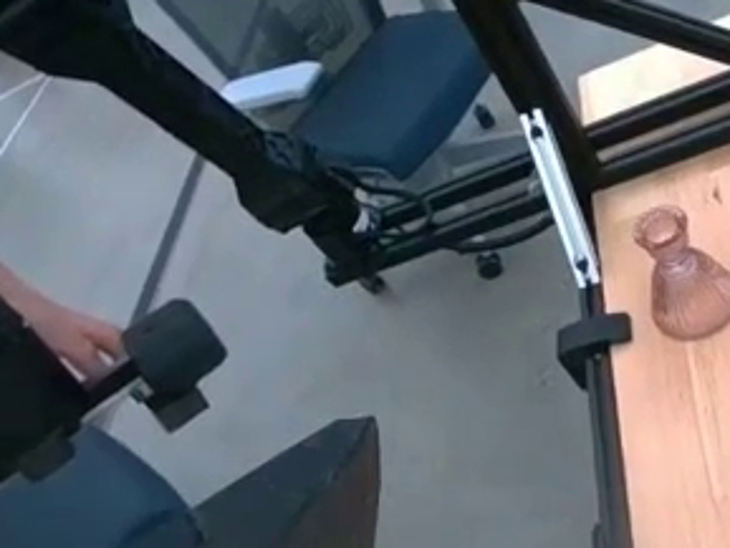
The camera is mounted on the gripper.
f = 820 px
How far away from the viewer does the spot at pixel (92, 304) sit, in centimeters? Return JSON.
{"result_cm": 303.6}
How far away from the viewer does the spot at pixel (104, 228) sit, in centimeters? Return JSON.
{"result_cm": 339.3}
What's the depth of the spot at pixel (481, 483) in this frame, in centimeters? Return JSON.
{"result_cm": 159.6}
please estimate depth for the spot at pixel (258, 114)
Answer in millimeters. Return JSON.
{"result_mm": 1813}
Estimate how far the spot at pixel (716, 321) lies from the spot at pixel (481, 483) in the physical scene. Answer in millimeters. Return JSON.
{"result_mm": 1102}
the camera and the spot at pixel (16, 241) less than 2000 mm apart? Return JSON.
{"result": false}
